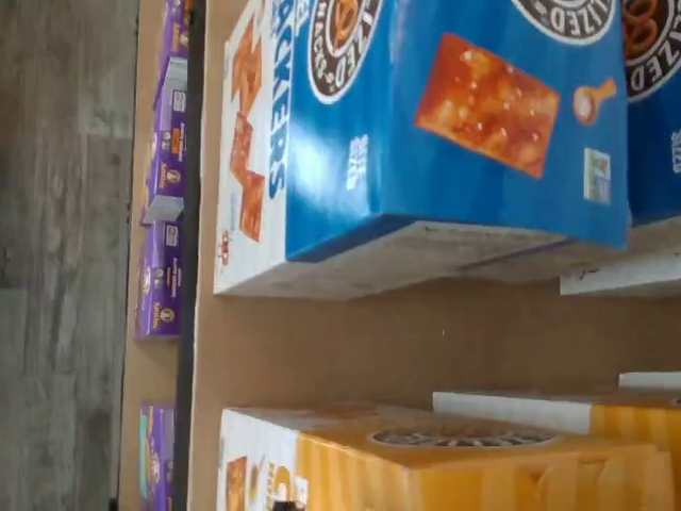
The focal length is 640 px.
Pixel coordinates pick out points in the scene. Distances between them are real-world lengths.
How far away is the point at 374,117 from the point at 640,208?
4.62 inches

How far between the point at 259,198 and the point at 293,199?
47 millimetres

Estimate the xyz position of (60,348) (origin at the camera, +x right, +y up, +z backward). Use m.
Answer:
(-0.434, -0.122, -0.969)

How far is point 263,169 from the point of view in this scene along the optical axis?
0.25 meters

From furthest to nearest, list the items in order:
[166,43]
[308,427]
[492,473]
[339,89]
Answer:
1. [166,43]
2. [308,427]
3. [339,89]
4. [492,473]

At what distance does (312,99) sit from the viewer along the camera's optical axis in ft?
0.67

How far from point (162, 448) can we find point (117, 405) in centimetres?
27.6

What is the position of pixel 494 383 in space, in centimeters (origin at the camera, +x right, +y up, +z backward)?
(8.8, -7.1, -39.3)

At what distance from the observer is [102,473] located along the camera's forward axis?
96.8cm

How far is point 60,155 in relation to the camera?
100.7 centimetres

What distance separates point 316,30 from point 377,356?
8.06 inches

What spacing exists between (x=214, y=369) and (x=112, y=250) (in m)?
0.75

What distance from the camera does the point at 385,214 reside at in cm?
14.5

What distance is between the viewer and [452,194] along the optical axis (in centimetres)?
14.7

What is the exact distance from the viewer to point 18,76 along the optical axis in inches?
39.42

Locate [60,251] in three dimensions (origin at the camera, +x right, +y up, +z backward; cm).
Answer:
(-44.3, 2.4, -98.7)

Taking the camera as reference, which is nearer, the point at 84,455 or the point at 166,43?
the point at 166,43

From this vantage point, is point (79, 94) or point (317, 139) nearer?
point (317, 139)

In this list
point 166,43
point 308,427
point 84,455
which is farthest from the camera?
point 84,455

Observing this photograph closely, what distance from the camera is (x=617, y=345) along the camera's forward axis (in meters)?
0.43

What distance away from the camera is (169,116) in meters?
0.80

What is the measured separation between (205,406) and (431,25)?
237mm

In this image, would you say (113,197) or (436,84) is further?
(113,197)
